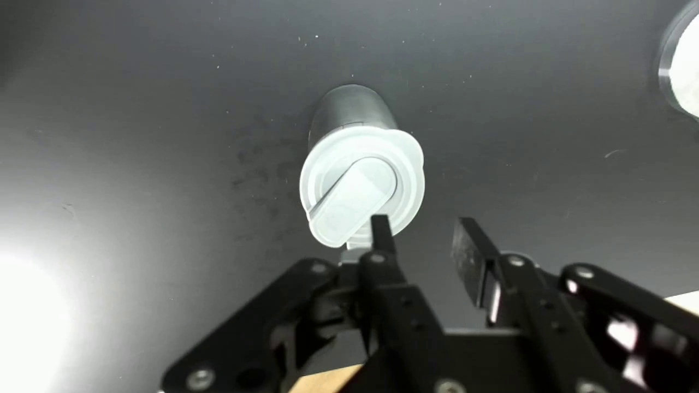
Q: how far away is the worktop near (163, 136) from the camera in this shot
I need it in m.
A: 0.498 metres.
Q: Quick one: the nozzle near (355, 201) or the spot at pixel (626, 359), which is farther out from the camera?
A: The nozzle near (355, 201).
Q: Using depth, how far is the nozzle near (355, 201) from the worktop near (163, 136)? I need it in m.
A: 0.334 metres.
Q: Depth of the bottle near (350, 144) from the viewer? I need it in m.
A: 0.264 metres.
